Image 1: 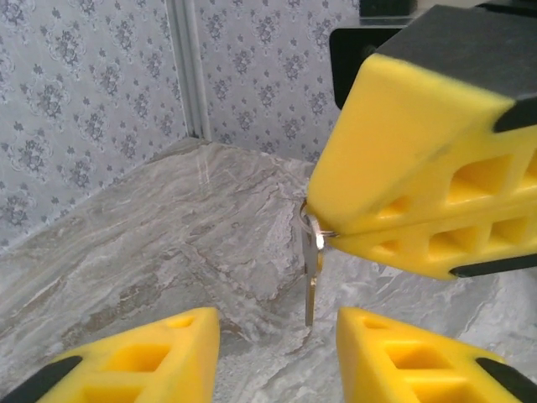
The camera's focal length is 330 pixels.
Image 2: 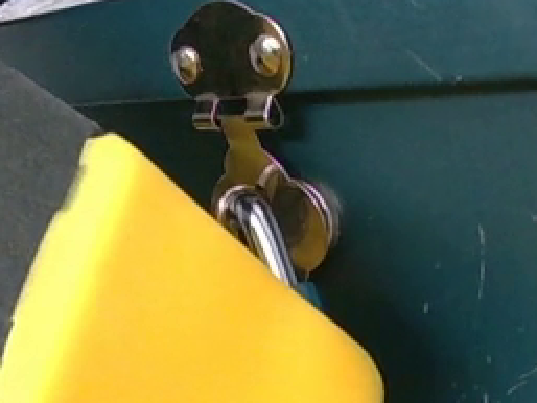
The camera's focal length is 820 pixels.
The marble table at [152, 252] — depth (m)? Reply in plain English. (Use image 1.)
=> Its depth is about 0.462 m.
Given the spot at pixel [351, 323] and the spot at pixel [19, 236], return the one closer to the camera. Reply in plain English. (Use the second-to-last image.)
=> The spot at pixel [351, 323] is closer.
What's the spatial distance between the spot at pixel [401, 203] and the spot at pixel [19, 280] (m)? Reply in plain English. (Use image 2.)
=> I'd say 0.042 m.
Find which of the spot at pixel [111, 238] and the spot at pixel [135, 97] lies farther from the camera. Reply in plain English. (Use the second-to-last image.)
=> Probably the spot at pixel [135, 97].
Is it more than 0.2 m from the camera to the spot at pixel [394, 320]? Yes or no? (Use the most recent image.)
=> No
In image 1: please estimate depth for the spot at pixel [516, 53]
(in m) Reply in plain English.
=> I'd say 0.062 m.
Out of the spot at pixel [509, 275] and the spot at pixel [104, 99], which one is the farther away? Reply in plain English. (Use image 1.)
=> The spot at pixel [104, 99] is further.
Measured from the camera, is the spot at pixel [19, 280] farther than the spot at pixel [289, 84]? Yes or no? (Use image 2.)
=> No
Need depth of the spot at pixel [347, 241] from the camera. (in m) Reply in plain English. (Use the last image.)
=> The camera is 0.104 m from the spot at pixel [347, 241].
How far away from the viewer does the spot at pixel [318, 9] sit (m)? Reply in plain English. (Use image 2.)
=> About 0.096 m.
